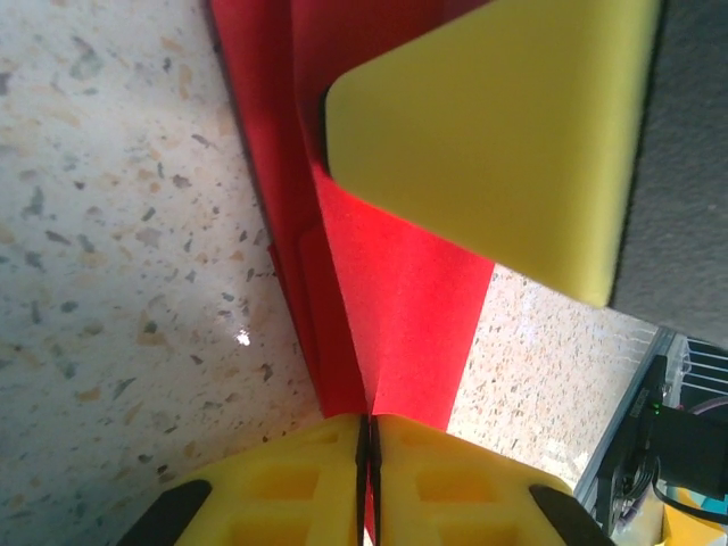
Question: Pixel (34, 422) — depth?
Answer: 0.060 m

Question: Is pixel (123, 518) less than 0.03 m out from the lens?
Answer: no

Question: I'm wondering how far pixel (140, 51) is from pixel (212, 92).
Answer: 0.012 m

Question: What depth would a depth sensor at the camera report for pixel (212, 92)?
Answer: 0.072 m

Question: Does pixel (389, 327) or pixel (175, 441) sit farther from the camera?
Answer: pixel (389, 327)

